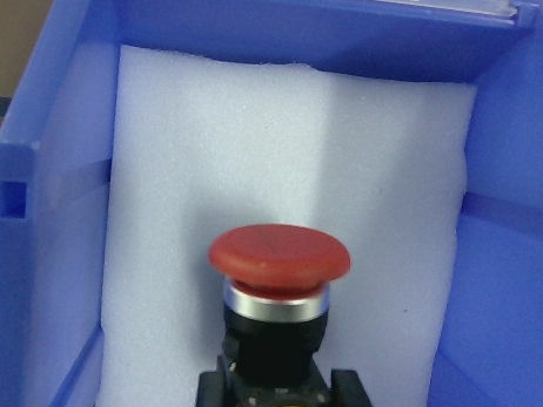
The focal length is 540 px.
Question: Under 6 inches from the camera, the spot at pixel x=307, y=136?
A. Yes B. No
Answer: B

Question: For this photo, is the spot at pixel x=536, y=218 or the spot at pixel x=462, y=389 closer to the camera?
A. the spot at pixel x=536, y=218 B. the spot at pixel x=462, y=389
Answer: A

Question: Which one is more distant from the lens: the spot at pixel x=348, y=265 or the spot at pixel x=169, y=311?
A. the spot at pixel x=169, y=311 B. the spot at pixel x=348, y=265
Answer: A

Question: How far is the spot at pixel x=169, y=311 to the spot at pixel x=462, y=389?
A. 5.8 inches B. 3.3 inches C. 1.9 inches
Answer: A

Question: How far away from the viewer does the spot at pixel x=159, y=87 sit?
A. 10.0 inches B. 17.9 inches
Answer: A

Question: Looking at this photo, what's the depth of the spot at pixel x=210, y=203?
A. 20.1 inches B. 10.3 inches C. 5.3 inches
Answer: B

